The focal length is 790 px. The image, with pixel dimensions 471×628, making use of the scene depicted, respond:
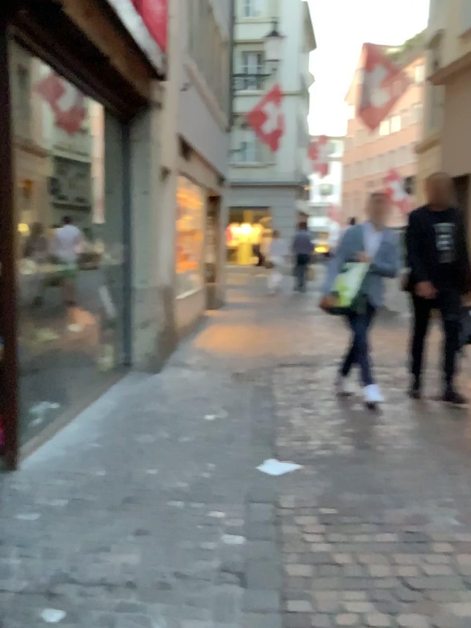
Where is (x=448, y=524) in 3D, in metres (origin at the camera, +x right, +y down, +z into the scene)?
(0.93, 0.92, 3.48)

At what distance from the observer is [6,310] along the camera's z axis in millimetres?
4533

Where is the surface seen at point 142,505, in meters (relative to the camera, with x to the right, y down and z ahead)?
(-0.44, 0.91, 3.68)

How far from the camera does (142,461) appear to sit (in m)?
4.42

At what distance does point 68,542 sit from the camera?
10.4 feet

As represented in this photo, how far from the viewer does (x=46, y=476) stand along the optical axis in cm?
408

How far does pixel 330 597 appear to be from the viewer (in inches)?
109

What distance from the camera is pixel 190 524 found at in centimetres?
347

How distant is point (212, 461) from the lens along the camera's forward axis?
4.48 m

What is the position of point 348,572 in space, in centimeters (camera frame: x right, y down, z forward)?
(43, 98, 298)

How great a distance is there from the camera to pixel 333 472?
14.1 ft

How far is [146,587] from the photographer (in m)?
2.80
